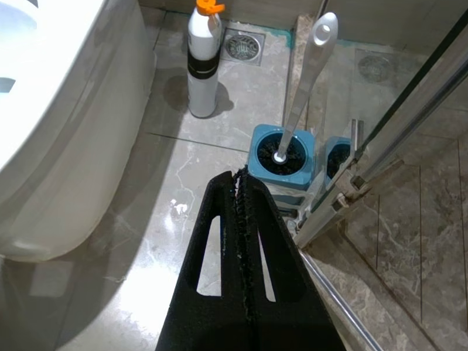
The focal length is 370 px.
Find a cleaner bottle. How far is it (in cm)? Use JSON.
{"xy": [205, 24], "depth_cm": 60.2}
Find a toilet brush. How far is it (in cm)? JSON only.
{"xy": [280, 156], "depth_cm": 60.0}
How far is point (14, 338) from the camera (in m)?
0.661
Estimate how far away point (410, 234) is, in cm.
69.4
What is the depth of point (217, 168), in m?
0.771
